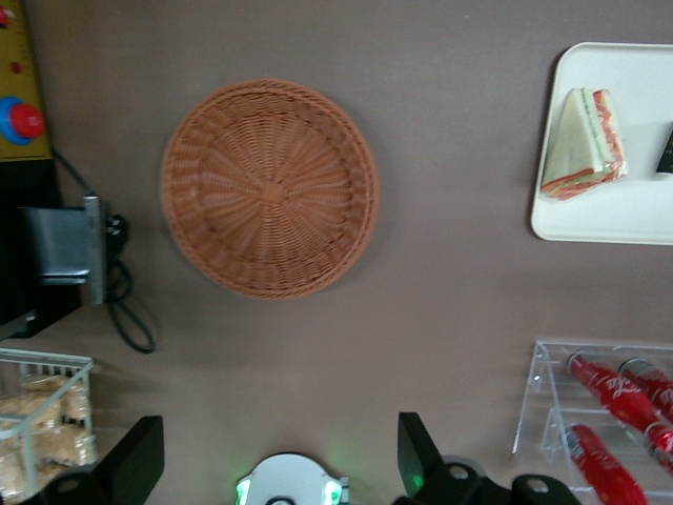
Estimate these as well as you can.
distance camera to the point at (199, 216) (m) = 0.586
the point at (395, 321)-the point at (364, 156) closer to camera = point at (364, 156)
measured depth of the point at (365, 462) (m) = 0.726
the point at (138, 140) range from camera (m) = 0.584
